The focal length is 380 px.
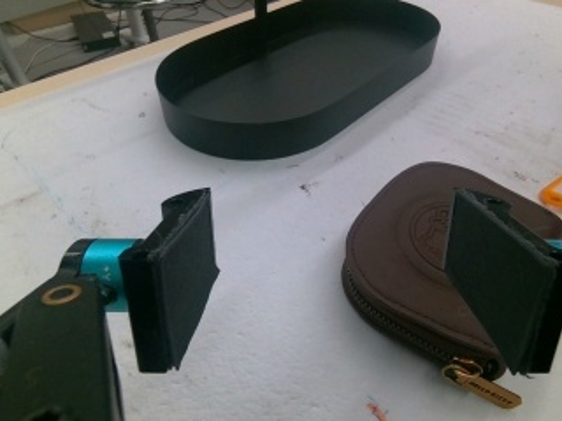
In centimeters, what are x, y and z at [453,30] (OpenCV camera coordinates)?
(19.7, -20.5, 42.3)

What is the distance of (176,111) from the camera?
0.264 metres

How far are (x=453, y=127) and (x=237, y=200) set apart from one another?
178 mm

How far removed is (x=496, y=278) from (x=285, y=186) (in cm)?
17.2

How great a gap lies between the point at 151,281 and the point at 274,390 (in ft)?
0.352

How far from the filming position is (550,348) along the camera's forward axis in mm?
72

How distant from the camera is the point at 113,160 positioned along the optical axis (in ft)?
0.891

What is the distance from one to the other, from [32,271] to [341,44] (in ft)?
1.124

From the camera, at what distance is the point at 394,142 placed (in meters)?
0.277

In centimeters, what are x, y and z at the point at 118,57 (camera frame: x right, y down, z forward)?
(-16.5, -15.7, 39.4)

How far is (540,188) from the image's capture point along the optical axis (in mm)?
240

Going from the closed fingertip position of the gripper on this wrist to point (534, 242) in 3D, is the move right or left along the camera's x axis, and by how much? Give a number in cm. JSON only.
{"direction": "right", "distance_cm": 3.7}

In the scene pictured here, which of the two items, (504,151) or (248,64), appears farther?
(248,64)

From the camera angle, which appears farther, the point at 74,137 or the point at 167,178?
the point at 74,137

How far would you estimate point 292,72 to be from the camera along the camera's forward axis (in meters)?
0.356

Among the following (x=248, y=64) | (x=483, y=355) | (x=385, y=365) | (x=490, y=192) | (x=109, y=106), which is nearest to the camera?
(x=483, y=355)

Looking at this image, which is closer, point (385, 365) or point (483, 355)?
point (483, 355)

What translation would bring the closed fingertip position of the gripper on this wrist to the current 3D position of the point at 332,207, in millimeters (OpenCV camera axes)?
(18, -9, 120)

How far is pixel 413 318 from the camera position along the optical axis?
0.497ft

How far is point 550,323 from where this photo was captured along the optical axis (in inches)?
2.77

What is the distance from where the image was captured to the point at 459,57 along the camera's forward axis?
1.232ft

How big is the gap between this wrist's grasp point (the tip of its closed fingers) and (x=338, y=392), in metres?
0.082

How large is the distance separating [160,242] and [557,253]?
78 mm

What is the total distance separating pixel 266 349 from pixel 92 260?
10.9 cm

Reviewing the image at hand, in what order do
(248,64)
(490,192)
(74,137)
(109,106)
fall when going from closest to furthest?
(490,192), (74,137), (109,106), (248,64)

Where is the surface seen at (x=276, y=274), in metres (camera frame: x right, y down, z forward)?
(-0.002, 0.034, 0.200)

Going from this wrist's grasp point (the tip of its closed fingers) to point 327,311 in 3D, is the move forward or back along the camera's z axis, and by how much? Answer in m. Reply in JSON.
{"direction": "forward", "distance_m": 0.071}
